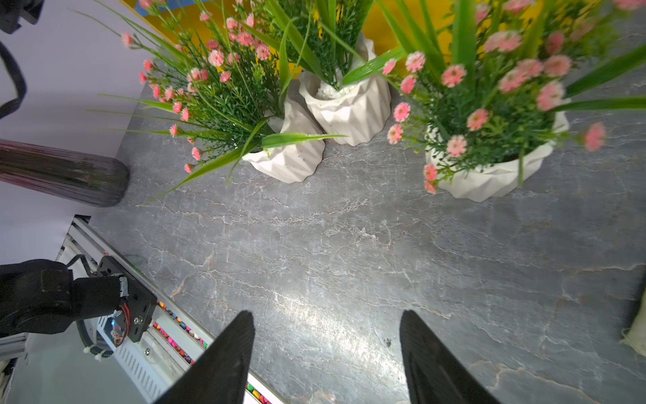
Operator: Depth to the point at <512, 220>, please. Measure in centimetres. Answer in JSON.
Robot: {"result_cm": 20.8}
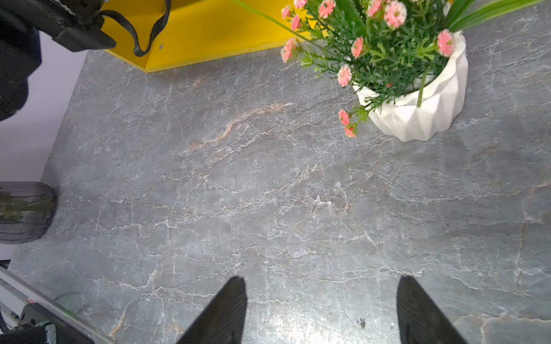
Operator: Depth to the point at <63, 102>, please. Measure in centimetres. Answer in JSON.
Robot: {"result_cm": 66.4}
